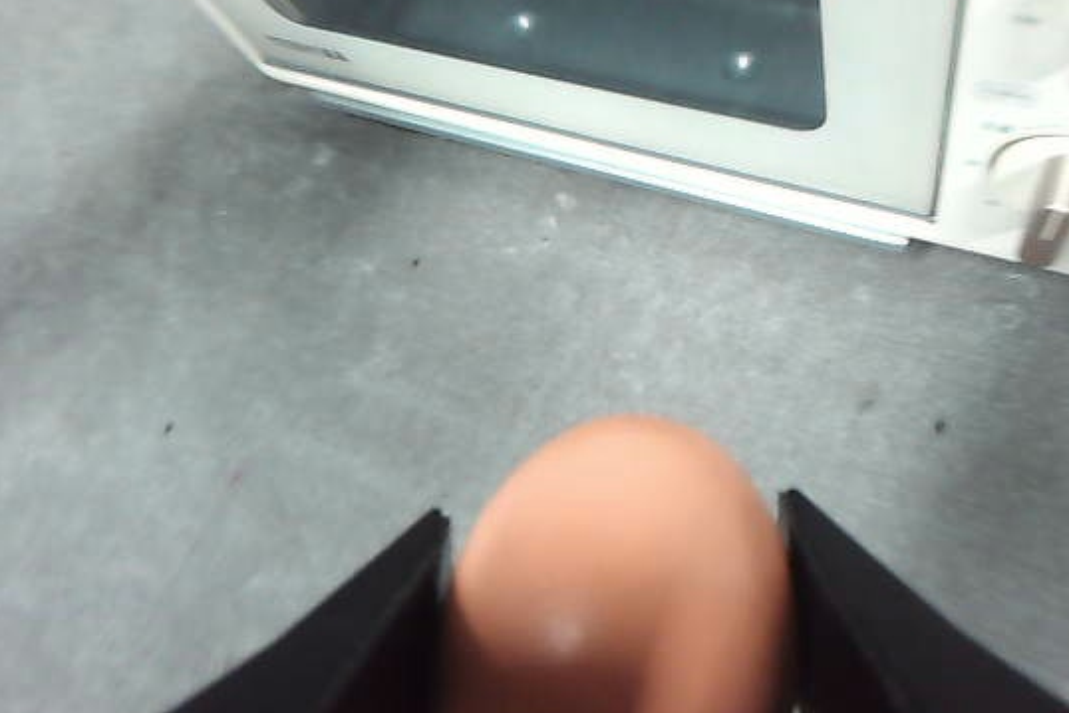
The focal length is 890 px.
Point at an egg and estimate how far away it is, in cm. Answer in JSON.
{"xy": [616, 636], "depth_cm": 9.3}
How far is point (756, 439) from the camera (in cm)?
31.1
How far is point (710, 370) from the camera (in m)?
0.325
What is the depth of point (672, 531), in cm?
9.8
